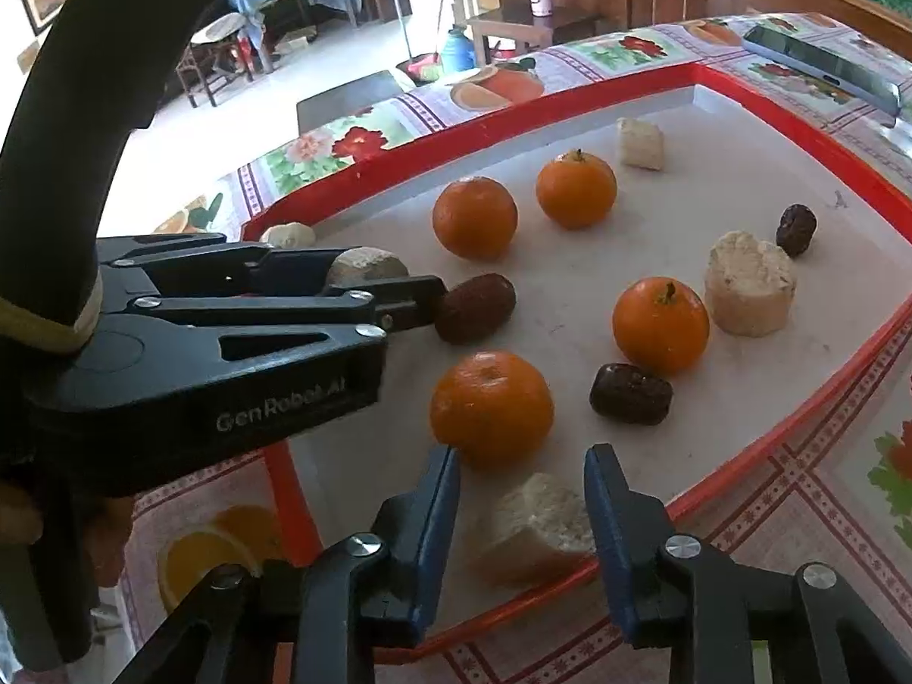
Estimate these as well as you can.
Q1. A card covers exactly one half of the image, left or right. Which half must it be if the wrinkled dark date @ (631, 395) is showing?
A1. left

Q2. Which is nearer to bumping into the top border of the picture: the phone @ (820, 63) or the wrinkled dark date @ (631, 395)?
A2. the phone

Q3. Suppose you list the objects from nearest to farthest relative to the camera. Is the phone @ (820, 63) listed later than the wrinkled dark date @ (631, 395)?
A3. yes

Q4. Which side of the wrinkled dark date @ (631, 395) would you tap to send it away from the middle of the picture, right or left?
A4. left

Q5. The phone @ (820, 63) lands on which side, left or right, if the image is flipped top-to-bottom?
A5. right

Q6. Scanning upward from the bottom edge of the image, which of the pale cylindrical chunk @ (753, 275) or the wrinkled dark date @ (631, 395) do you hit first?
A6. the wrinkled dark date

